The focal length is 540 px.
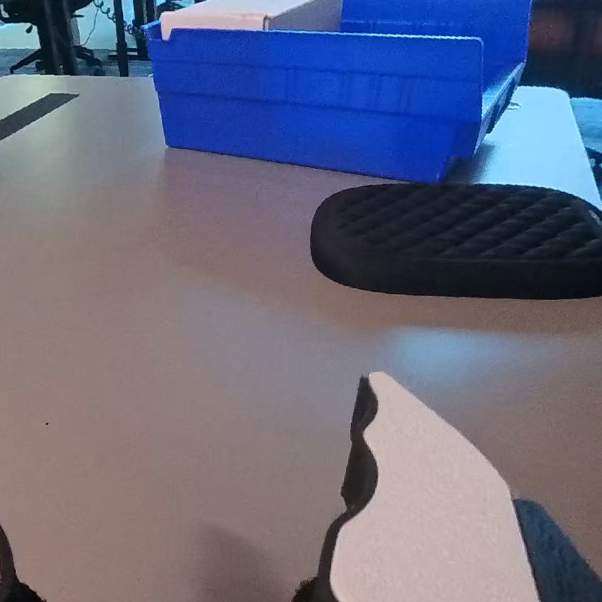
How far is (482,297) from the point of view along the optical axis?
35.8cm

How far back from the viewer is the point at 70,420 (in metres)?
0.24

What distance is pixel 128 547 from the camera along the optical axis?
0.608 feet

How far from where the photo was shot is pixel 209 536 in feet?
0.64

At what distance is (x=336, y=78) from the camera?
0.48 m

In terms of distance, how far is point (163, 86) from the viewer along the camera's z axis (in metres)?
0.53

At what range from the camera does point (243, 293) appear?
1.138 ft

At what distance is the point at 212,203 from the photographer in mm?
459

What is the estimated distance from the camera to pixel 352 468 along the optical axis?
105 mm
